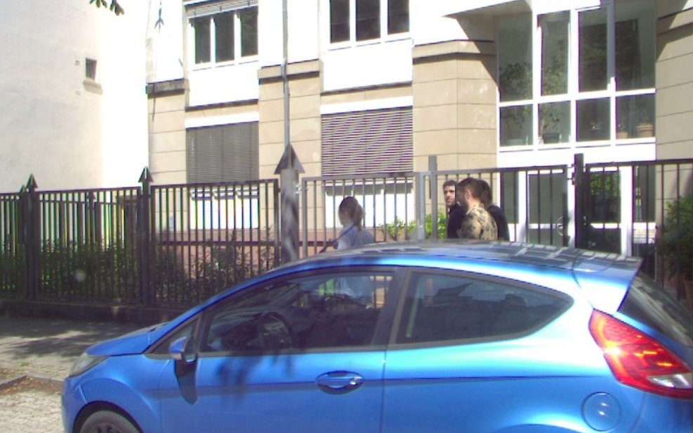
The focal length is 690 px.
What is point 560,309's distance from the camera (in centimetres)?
308

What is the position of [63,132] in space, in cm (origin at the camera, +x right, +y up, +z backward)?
(-1018, 289, -2414)

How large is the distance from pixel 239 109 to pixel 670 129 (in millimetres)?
9044

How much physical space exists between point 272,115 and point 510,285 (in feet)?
43.6

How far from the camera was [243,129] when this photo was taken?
645 inches

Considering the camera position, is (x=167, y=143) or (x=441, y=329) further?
(x=167, y=143)

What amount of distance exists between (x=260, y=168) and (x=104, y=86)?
1287cm

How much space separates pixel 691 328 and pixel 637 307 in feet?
0.87

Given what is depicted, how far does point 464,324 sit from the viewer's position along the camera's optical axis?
137 inches

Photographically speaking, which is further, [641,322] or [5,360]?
[5,360]

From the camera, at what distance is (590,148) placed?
13699 millimetres

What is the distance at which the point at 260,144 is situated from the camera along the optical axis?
16.1m

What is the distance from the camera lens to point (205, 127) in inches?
664

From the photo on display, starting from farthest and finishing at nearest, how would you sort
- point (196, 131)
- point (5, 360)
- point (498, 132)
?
point (196, 131) → point (498, 132) → point (5, 360)

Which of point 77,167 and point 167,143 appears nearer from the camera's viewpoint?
point 167,143

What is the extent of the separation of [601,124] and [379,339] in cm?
1051

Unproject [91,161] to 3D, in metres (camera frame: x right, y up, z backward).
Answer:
(-9.60, 1.98, -25.34)

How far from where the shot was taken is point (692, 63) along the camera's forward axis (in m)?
12.6

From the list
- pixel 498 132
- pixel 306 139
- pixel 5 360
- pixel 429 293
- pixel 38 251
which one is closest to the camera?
pixel 429 293

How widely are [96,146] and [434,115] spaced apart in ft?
52.3

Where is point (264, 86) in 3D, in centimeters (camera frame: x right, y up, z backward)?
(-193, 289, -1607)

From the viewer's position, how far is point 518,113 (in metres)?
15.6

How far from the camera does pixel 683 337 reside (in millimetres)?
3057
